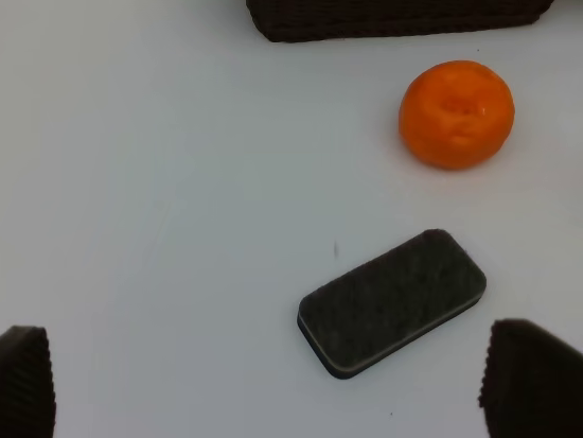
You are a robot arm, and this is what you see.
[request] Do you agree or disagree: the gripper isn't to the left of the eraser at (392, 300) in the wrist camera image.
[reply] disagree
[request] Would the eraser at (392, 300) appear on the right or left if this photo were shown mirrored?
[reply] left
